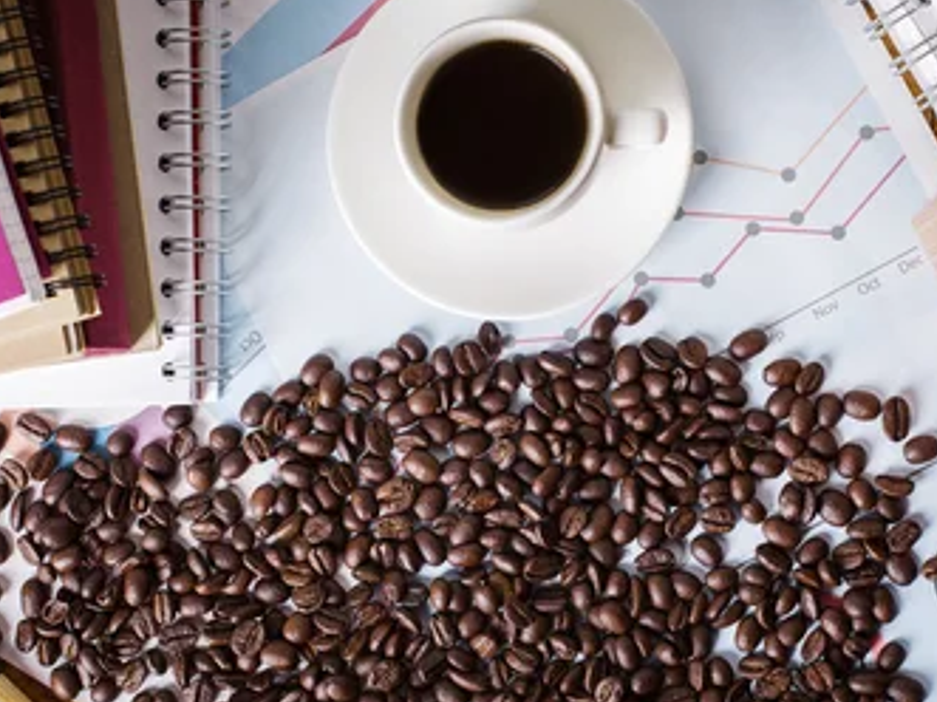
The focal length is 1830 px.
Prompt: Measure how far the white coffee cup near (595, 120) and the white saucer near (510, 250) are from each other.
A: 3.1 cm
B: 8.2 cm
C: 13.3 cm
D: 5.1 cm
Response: D: 5.1 cm

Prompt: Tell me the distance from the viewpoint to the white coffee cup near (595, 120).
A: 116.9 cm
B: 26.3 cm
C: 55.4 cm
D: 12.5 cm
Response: C: 55.4 cm

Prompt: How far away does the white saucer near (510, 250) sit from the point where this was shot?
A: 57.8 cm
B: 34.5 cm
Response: A: 57.8 cm

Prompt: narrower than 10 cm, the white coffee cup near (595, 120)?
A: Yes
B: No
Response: A: Yes

